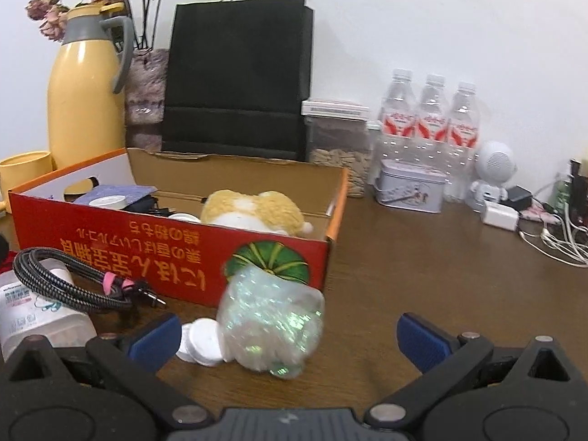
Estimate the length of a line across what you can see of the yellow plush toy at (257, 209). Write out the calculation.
Actual size: about 10.0 cm
Edge pixels: (205, 202), (304, 216)
Size in the image = sqrt((304 - 205)^2 + (216 - 202)^2) = 100 px
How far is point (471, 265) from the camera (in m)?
0.351
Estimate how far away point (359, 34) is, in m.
0.547
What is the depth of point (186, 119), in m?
0.563
